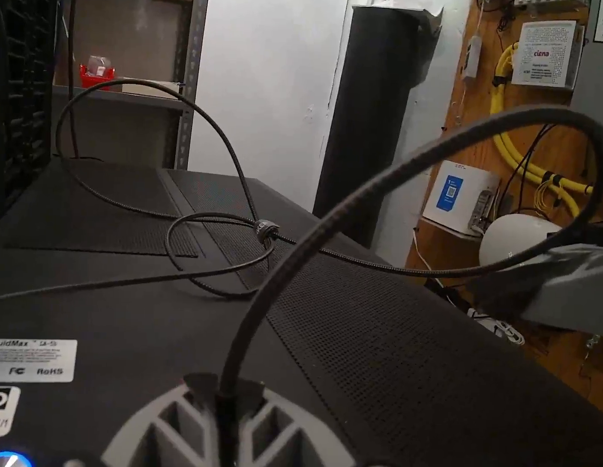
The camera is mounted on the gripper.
### Which of the spot at <553, 75> and the spot at <231, 292> is at the greater distance from the camera?
the spot at <553, 75>

### How far from the camera would you say the spot at <430, 209> is, in meters?
1.408 m

### Which is closest to the camera between the spot at <433, 99> and the spot at <253, 285>?
the spot at <253, 285>

### how far away is the spot at <454, 413> from the camera in this shot
Answer in meters.
0.182 m

### The spot at <211, 225> — depth, in meters?
0.388 m

### So how far is the spot at <433, 99> from the spot at <211, 225>, in meters?
1.426 m

### need distance the spot at <553, 75> to the spot at <430, 209>
Answer in meters.
0.519 m

